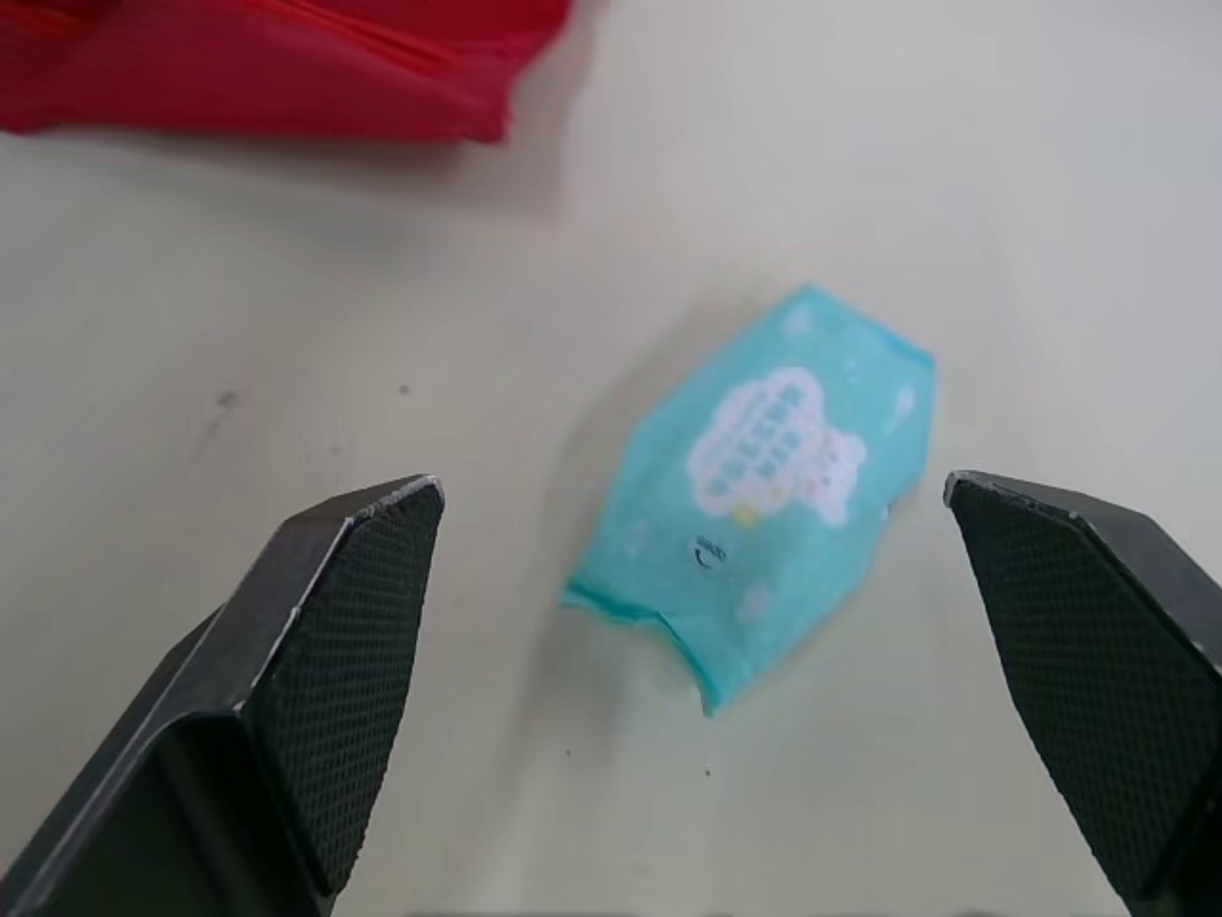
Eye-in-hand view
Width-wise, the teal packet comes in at 5.6 cm.
